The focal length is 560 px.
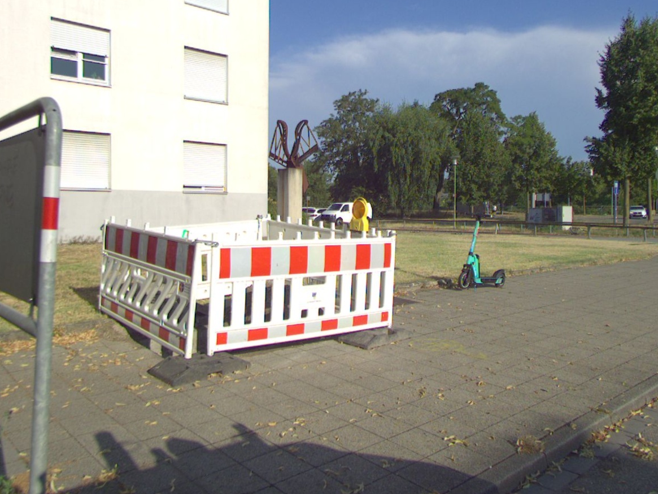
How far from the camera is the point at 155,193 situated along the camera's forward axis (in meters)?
15.6

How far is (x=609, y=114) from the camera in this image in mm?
33984

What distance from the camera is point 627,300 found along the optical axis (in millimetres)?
8708

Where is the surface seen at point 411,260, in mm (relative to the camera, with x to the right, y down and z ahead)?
(1760, 270, 12218)

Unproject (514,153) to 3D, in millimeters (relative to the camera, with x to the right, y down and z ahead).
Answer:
(19919, -9729, 61050)

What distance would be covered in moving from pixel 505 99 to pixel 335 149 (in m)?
18.8

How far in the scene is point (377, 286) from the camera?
8664 millimetres

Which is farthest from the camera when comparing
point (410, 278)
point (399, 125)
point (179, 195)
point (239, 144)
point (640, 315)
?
point (399, 125)

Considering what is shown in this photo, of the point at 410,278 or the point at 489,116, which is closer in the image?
the point at 410,278

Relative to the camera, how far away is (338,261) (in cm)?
551

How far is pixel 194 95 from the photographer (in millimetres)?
16419

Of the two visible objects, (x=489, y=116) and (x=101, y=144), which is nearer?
(x=101, y=144)

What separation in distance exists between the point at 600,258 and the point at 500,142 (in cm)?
3910

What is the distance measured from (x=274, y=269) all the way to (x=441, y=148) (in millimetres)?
48039

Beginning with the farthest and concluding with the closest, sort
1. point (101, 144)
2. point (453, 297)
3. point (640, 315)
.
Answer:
point (101, 144)
point (453, 297)
point (640, 315)

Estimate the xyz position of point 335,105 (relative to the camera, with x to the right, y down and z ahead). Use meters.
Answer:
(0.72, -14.60, 59.41)

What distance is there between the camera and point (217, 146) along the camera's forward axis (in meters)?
17.1

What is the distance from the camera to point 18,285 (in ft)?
25.8

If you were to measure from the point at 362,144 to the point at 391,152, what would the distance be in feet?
27.8

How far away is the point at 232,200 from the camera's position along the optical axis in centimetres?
1747

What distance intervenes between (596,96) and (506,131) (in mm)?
28995

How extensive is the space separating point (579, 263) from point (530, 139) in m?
50.9

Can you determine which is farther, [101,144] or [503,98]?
[503,98]
